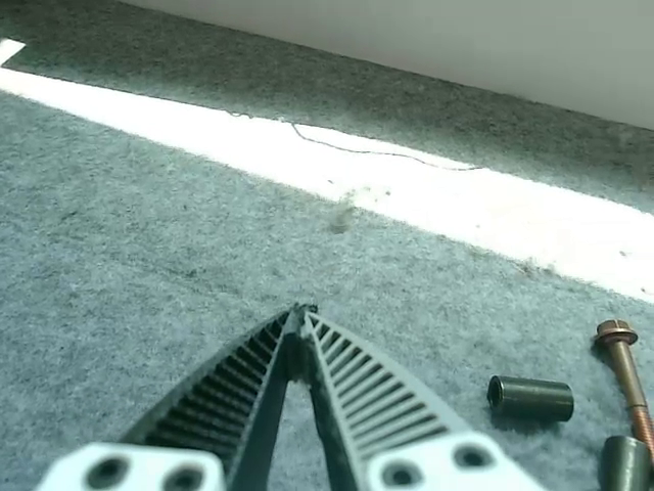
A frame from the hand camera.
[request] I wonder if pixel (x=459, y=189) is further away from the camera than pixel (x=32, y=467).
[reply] yes
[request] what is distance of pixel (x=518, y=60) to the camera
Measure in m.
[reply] approx. 0.410m
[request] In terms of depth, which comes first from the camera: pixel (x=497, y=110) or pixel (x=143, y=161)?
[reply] pixel (x=143, y=161)
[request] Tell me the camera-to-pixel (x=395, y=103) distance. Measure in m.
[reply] approx. 0.403m
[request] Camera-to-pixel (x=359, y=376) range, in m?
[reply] approx. 0.101m
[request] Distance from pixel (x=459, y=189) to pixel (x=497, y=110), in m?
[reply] approx. 0.124m
